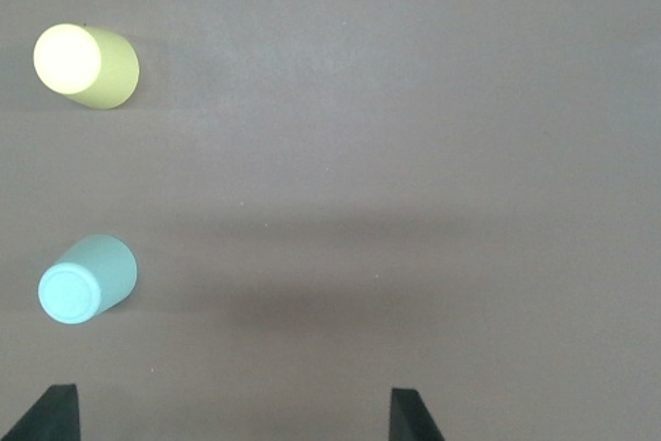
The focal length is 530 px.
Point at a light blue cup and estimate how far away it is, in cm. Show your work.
Position in the image: (94, 275)
Opposite edges: (43, 308), (130, 251)
Apparent size = sqrt((130 - 43)^2 + (308 - 251)^2) = 104 px
Actual size: about 9.8 cm
Depth = focal length * actual size / apparent size = 530 * 9.8 / 104 = 49.9 cm
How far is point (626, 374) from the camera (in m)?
0.544
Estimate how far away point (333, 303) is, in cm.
54.2
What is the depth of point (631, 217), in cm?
52.0
